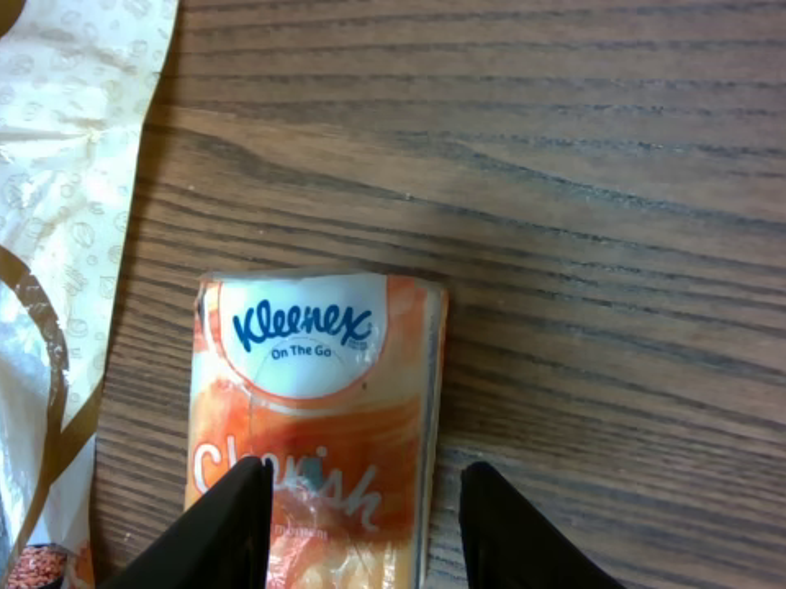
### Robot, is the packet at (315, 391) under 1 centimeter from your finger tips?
Nope

